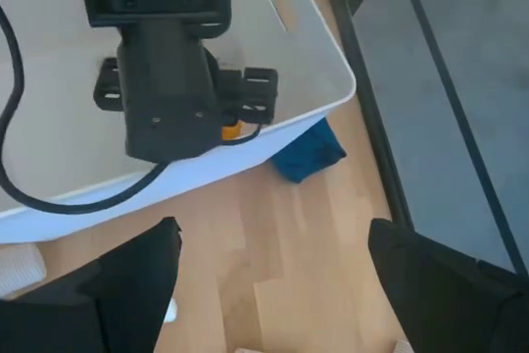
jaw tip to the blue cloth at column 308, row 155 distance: 35 centimeters
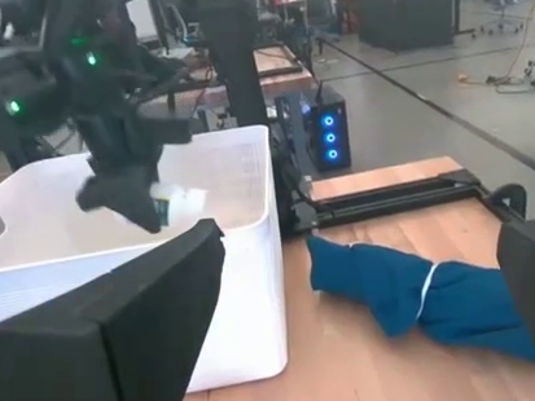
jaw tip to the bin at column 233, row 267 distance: 31 centimeters
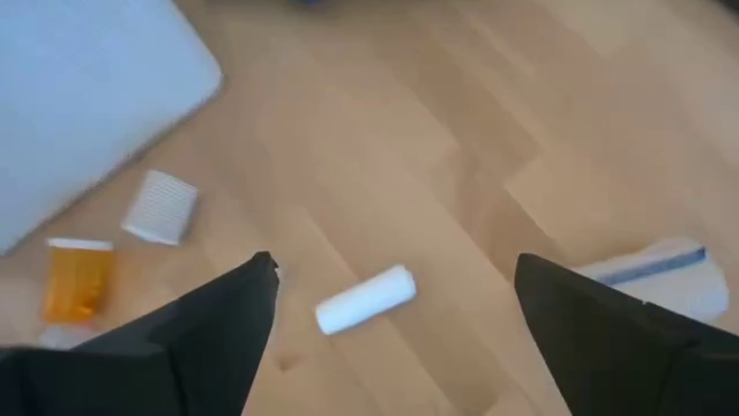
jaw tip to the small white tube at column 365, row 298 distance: 18 centimeters
